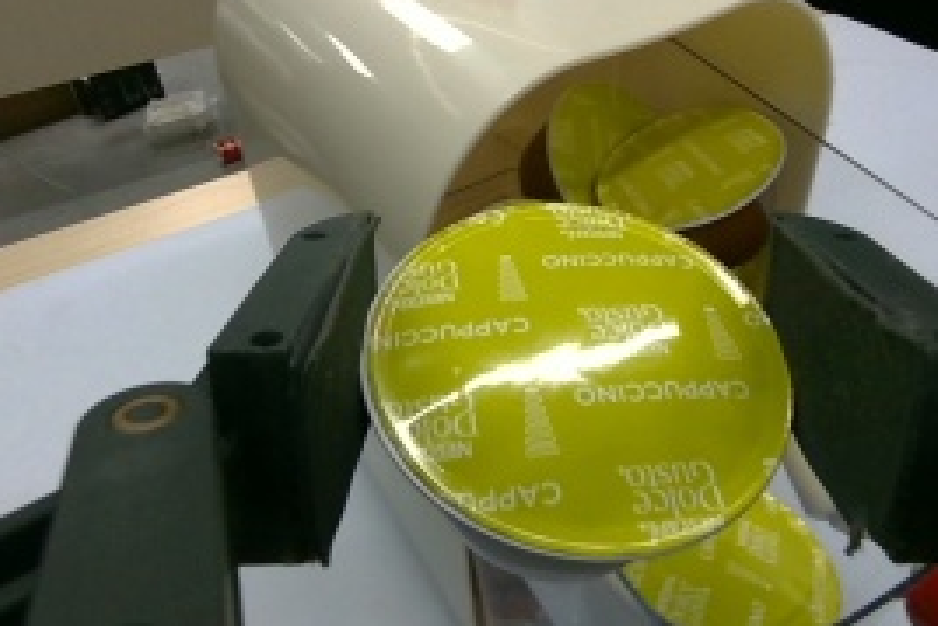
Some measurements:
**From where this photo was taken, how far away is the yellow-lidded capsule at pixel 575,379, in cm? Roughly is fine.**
Approx. 9 cm.

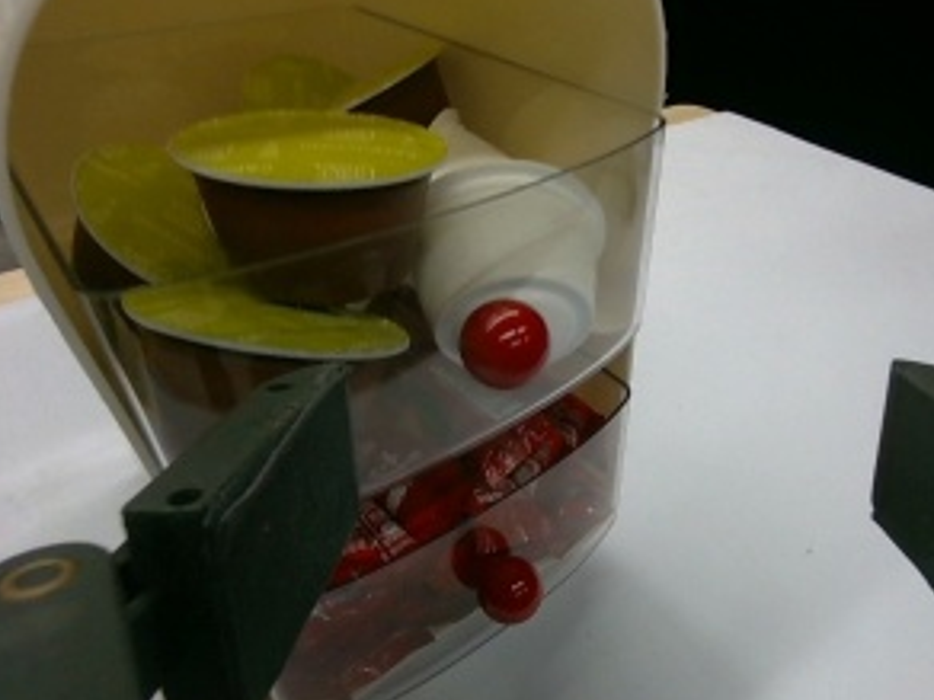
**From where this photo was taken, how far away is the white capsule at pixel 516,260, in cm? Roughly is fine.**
Approx. 15 cm.

